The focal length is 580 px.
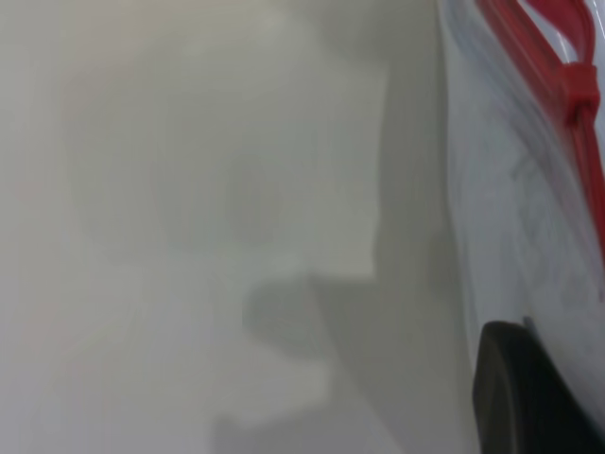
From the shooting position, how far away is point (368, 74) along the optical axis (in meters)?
0.268

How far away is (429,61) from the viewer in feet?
0.882

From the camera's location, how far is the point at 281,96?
26.7cm

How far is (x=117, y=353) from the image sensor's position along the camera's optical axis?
25.7 centimetres

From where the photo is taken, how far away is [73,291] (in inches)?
10.23

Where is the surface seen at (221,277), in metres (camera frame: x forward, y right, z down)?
(0.256, -0.039, 0.019)

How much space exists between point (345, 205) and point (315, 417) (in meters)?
0.091

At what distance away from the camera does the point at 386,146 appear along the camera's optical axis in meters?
0.263

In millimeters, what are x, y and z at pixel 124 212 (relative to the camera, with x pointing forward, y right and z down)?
(262, -83, -10)

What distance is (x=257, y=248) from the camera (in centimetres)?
25.7

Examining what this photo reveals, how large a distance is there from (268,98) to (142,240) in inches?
3.40

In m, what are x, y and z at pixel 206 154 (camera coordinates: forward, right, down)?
(0.265, -0.047, -0.036)

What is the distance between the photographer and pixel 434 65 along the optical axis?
0.268 meters

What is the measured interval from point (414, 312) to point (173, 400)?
0.111 metres

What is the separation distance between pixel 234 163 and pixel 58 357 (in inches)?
4.58

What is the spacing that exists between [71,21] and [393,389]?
22.3 centimetres

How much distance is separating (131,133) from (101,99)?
22 millimetres

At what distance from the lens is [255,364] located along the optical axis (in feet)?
0.816
